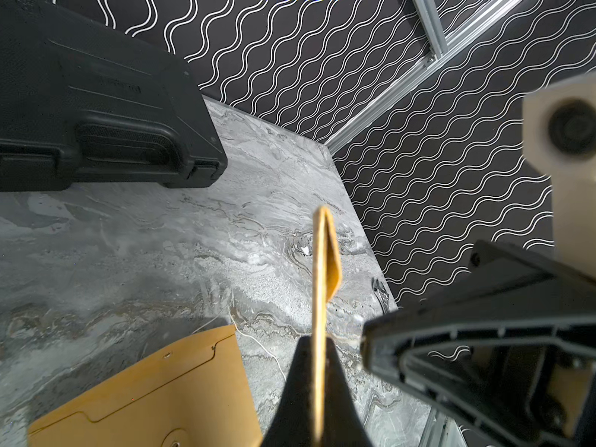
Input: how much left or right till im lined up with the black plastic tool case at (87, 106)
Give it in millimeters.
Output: 215 mm left
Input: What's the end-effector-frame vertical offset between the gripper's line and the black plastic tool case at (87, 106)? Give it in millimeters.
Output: 65 mm up
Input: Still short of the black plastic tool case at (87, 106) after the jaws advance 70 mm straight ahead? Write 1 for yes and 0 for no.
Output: 1
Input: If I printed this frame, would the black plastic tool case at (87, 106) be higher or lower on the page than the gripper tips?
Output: higher
